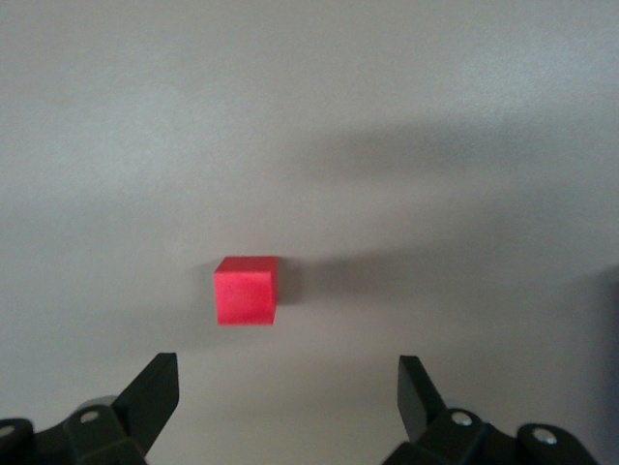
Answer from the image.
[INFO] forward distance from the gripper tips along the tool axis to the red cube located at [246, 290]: 5.2 centimeters.
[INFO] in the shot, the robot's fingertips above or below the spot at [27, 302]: Below.
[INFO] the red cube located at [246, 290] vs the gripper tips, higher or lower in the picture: Higher.
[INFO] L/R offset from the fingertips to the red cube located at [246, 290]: 2.7 centimeters to the left.
